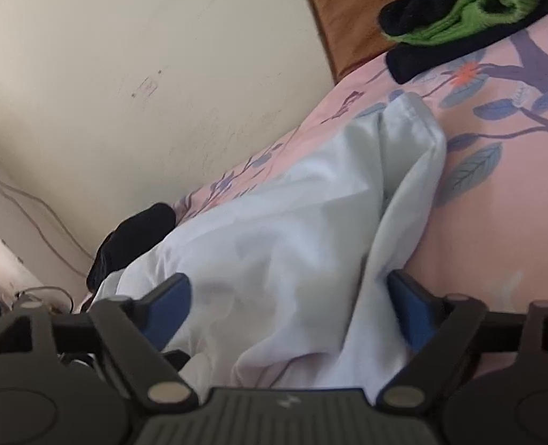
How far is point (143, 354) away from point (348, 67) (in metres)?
0.489

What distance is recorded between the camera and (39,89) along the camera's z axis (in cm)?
68.1

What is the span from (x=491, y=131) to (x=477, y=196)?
0.047 meters

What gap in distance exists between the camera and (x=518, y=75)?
0.192 metres

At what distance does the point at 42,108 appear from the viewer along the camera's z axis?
0.710 meters

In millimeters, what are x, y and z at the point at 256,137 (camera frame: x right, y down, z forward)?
(-28, -132, 614)

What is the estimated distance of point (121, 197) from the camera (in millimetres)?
798

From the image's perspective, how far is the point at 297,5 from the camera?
464 millimetres

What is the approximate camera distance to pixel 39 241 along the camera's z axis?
0.903 meters

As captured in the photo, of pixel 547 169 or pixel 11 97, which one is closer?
pixel 547 169

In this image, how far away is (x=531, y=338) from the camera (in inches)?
2.69

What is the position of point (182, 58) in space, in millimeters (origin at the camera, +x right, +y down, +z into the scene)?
(-141, -247, 558)

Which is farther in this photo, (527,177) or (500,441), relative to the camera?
(527,177)

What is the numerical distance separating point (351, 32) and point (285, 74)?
0.389 feet

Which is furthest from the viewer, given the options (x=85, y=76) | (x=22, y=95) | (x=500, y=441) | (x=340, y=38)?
(x=22, y=95)

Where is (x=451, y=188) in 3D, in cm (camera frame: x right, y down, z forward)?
(8.7, -1.6, 18.0)

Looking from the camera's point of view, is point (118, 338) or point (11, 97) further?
point (11, 97)

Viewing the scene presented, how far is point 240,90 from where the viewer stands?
0.569m

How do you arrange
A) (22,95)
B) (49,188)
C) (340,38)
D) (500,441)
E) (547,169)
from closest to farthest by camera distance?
(500,441) → (547,169) → (340,38) → (22,95) → (49,188)

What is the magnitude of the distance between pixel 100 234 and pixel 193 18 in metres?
0.590

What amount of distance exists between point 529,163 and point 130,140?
0.675 m

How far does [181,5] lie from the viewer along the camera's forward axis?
505 millimetres

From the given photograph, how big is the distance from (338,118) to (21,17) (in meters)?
0.657
